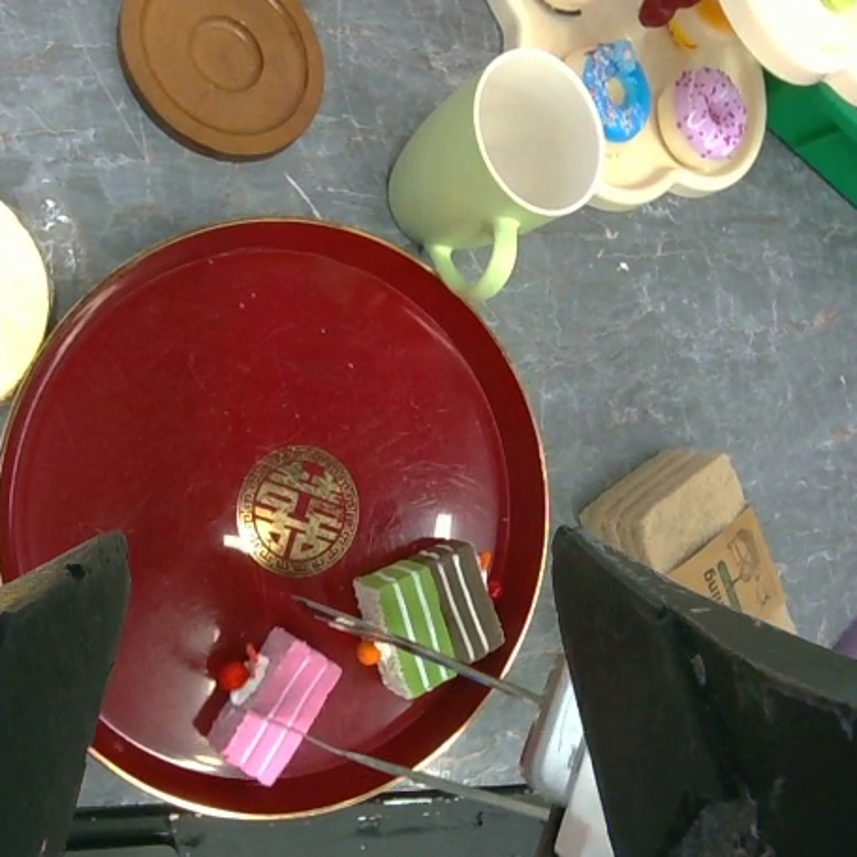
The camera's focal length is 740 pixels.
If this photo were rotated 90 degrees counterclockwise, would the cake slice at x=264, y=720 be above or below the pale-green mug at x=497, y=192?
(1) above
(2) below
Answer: 2
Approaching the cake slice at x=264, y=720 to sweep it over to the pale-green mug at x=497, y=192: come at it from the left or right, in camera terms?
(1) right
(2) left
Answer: 2
